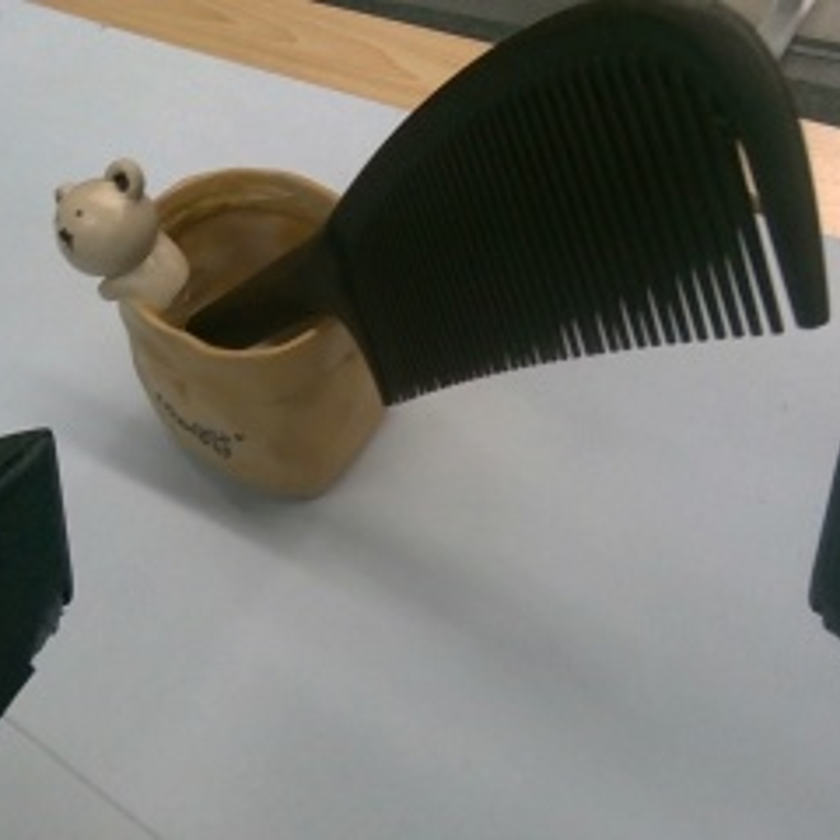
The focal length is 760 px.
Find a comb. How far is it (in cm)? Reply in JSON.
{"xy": [544, 232], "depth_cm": 12.6}
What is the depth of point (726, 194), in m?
0.099
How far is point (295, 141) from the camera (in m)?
0.359
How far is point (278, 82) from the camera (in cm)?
38.6
